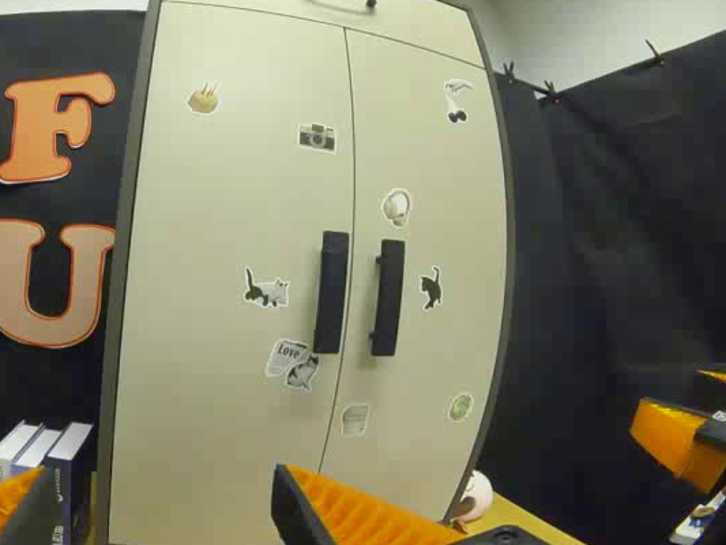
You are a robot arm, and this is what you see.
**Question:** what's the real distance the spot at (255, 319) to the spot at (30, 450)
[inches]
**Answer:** Just about 14.8 inches.

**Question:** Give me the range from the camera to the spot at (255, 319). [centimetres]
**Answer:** Approximately 47.5 centimetres.

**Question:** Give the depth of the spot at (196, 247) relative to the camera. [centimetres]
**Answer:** It's roughly 44.5 centimetres from the lens.

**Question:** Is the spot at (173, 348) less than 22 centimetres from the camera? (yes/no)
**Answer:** no

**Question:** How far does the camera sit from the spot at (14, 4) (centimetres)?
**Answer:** It's about 71.9 centimetres away.

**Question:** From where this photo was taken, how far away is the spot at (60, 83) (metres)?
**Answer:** 0.771 metres.

